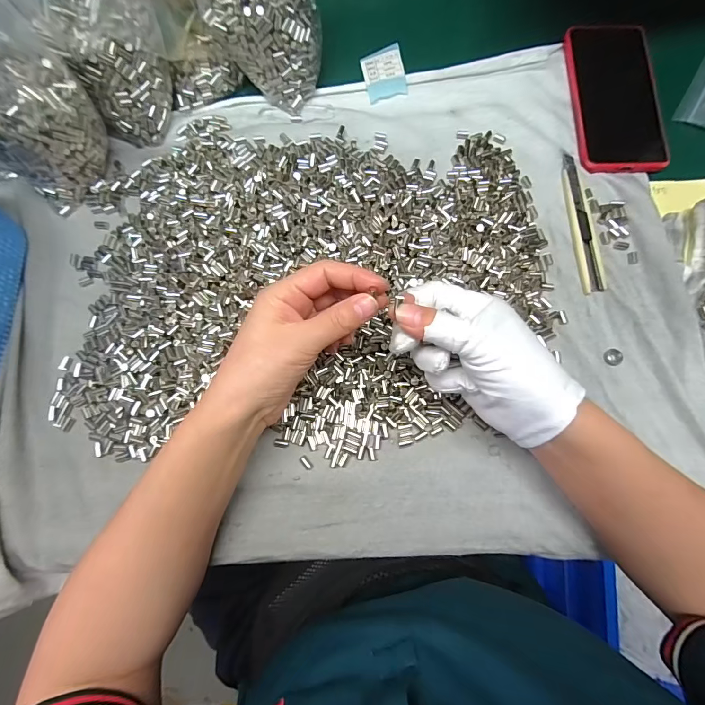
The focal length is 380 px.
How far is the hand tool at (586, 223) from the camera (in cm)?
33.9
